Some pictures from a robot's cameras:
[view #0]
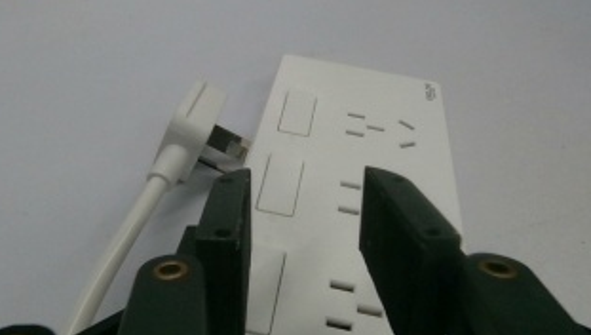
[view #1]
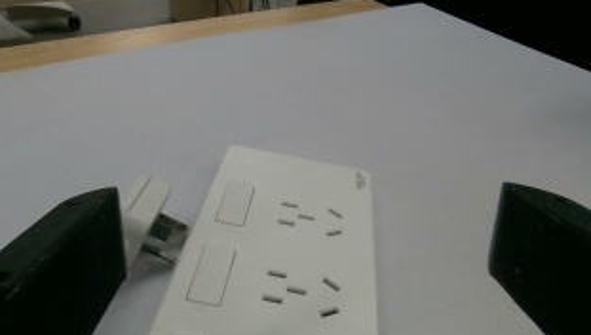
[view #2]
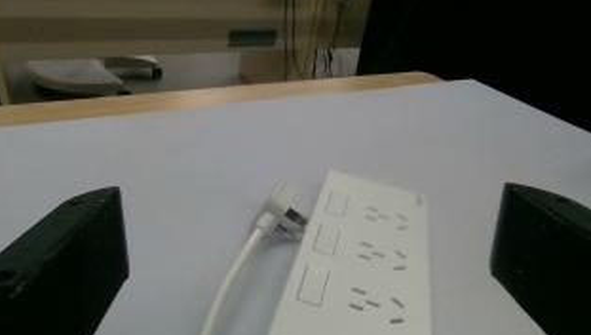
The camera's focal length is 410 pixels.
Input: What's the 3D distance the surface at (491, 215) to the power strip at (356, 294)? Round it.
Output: About 8 inches.
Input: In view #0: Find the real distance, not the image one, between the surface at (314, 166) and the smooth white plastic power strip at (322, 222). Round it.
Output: About 1 inch.
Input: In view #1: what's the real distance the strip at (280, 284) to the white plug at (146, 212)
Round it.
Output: About 3 inches.
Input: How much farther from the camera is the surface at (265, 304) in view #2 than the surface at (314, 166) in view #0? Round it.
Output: 4 inches.
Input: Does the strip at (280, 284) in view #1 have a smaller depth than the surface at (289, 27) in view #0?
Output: Yes.
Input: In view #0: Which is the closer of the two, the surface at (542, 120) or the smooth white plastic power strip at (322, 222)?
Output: The smooth white plastic power strip at (322, 222).
